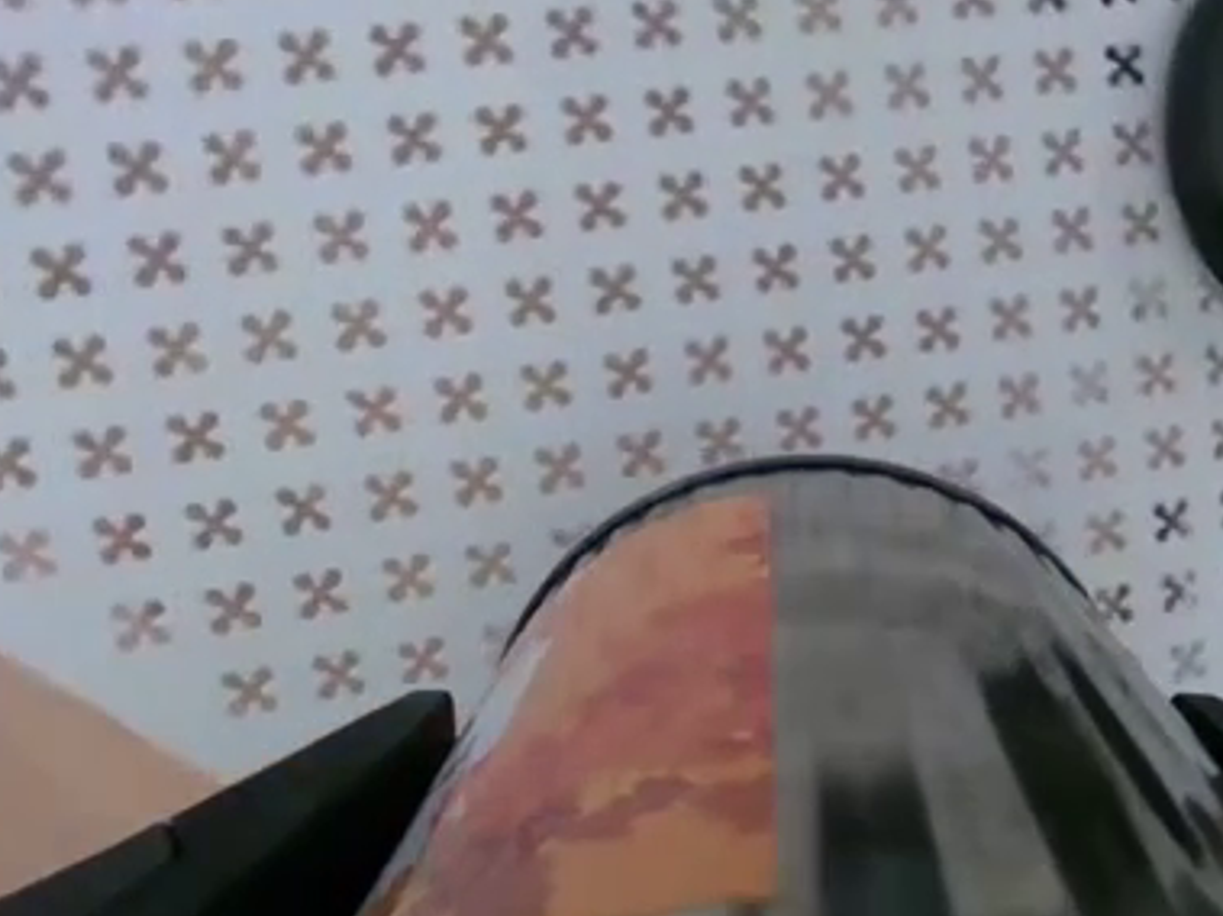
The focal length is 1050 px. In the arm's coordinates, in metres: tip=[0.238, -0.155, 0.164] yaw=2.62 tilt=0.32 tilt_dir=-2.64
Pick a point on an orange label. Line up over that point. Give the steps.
Orange label: pixel (601, 824)
Spot straight below the gripper: (822, 739)
Error right in the image ~ -0.026 m
Error up in the image ~ 0.007 m, after correcting for the viewing angle (in raw pixels, the point is below the landing spot)
Image right, in the arm's axes = (cos(yaw), sin(yaw)) = (cos(2.62), sin(2.62)) = (-0.867, 0.498)
Image up, in the arm's axes = (-sin(yaw), cos(yaw)) = (-0.498, -0.867)
Move = error right * image right + error up * image up = -0.026 * (-0.867, 0.498) + 0.007 * (-0.498, -0.867) = (0.019, -0.019) m
New position = tip + move = (0.238, -0.155) + (0.019, -0.019) = (0.257, -0.174) m
Length of the move = sqrt(0.019**2 + (-0.019)**2) = 0.027 m
Lined up to begin with (within 0.02 m)? 0.027 >= 0.02, so no
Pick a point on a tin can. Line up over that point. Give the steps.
Tin can: pixel (843, 888)
Spot straight below the gripper: (822, 739)
Error right in the image ~ -0.014 m
Error up in the image ~ 0.006 m, after correcting for the viewing angle (in raw pixels, the point is below the landing spot)
Image right, in the arm's axes = (cos(yaw), sin(yaw)) = (cos(2.62), sin(2.62)) = (-0.867, 0.498)
Image up, in the arm's axes = (-sin(yaw), cos(yaw)) = (-0.498, -0.867)
Move = error right * image right + error up * image up = -0.014 * (-0.867, 0.498) + 0.006 * (-0.498, -0.867) = (0.009, -0.012) m
New position = tip + move = (0.238, -0.155) + (0.009, -0.012) = (0.247, -0.167) m
Length of the move = sqrt(0.009**2 + (-0.012)**2) = 0.015 m
Lined up to begin with (within 0.02 m)? 0.015 < 0.02, so yes
